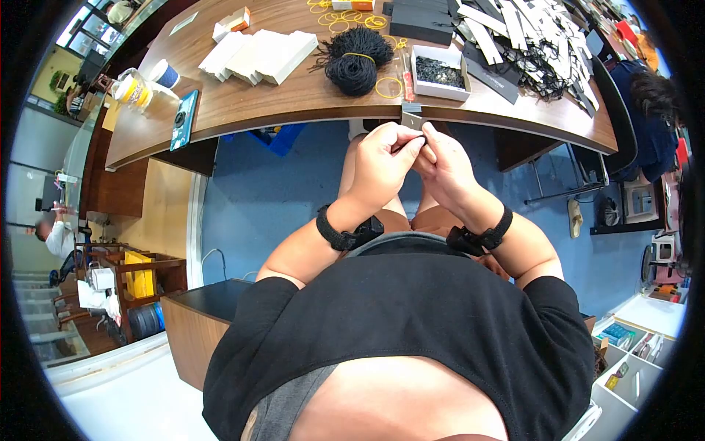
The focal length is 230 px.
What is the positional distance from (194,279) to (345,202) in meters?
1.347

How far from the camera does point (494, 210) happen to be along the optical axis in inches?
10.59

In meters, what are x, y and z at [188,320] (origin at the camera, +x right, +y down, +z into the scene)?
(-0.547, 0.356, 0.548)

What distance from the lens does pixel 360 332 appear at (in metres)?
0.188

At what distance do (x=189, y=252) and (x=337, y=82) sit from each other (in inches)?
53.19

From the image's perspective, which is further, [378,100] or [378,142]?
[378,100]

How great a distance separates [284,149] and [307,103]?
0.799 m

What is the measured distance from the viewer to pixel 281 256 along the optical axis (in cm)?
33.8

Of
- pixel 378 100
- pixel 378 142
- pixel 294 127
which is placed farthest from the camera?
pixel 294 127

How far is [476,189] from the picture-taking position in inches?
10.28

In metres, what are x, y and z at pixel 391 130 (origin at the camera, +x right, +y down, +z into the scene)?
(0.044, -0.094, 0.242)

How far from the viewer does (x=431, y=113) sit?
0.381 m

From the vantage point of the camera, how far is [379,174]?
25.4 cm

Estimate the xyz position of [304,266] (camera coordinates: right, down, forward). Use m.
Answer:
(-0.070, 0.078, 0.322)

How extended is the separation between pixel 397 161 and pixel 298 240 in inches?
7.41

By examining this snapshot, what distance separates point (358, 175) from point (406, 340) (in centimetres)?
18.4

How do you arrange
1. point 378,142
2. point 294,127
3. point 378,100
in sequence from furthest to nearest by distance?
1. point 294,127
2. point 378,100
3. point 378,142

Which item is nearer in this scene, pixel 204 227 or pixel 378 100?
pixel 378 100

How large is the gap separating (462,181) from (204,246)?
1417 mm

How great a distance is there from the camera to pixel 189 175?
1.436 metres

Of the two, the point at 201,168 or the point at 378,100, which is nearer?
the point at 378,100

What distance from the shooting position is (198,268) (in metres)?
1.140

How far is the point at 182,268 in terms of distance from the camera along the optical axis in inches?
45.07
